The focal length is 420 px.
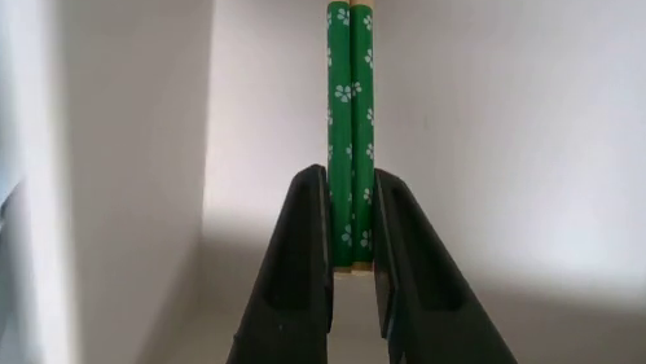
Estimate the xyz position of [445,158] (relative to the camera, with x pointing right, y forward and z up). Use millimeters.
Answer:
(78, 269, 15)

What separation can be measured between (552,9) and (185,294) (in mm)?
284

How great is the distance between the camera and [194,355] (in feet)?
0.804

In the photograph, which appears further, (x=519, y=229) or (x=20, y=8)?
(x=519, y=229)

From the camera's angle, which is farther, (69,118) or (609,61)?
(609,61)

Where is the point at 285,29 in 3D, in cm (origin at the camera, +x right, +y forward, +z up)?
(-2.3, 25.6, 9.2)

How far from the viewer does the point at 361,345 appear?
266mm

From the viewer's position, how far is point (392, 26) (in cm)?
25.2

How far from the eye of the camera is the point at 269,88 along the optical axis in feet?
0.878

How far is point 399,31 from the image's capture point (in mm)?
253

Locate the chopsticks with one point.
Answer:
(351,77)

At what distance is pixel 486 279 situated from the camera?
279 mm

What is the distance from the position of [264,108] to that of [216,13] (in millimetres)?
62

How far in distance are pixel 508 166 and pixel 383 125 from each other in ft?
0.270

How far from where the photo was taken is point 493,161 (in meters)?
0.267

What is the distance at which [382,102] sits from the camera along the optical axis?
0.869 ft

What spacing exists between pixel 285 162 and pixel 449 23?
0.428ft
